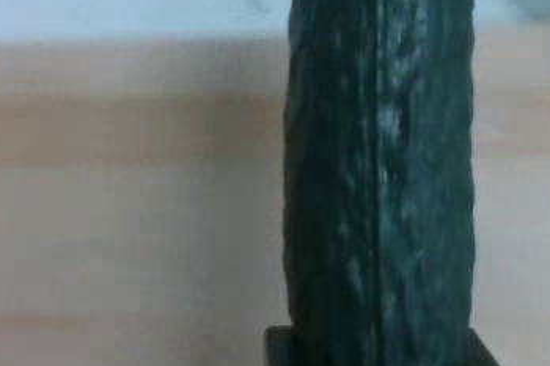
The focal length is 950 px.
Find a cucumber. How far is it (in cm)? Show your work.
Position in the image: (382, 193)
Endpoints: (285, 176), (472, 178)
Size in pixels = √((472 - 285)² + (178 - 176)²) = 187 px
Actual size ≈ 3.1 cm
Depth = focal length · actual size / size in pixels = 950 · 3.1 / 187 = 15.7 cm
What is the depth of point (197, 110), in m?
0.301
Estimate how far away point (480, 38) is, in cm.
29.8
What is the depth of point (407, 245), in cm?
14.9
